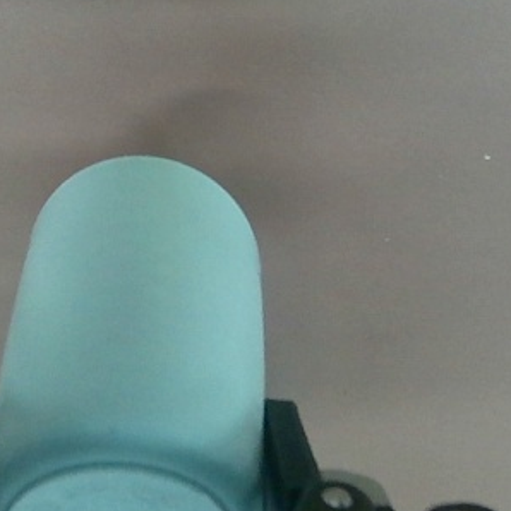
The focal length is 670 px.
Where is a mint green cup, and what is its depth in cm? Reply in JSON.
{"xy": [124, 468], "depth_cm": 11.6}
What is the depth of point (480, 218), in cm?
30.7
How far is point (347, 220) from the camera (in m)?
0.309
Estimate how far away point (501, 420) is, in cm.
36.3
